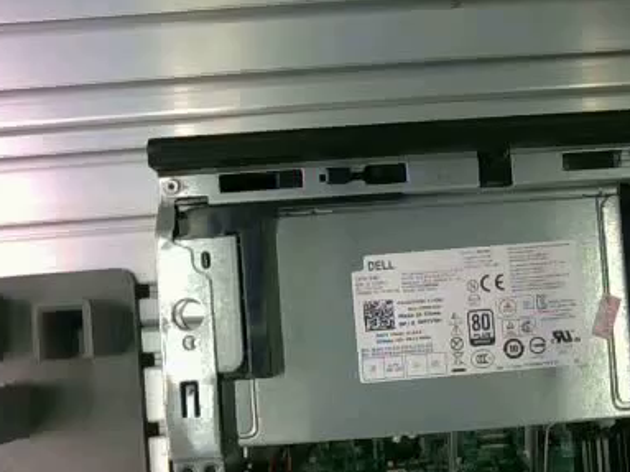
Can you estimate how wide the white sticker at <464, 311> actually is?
4.2 centimeters
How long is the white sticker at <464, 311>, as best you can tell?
7.6 centimeters
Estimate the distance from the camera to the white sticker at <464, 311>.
22.0 centimeters
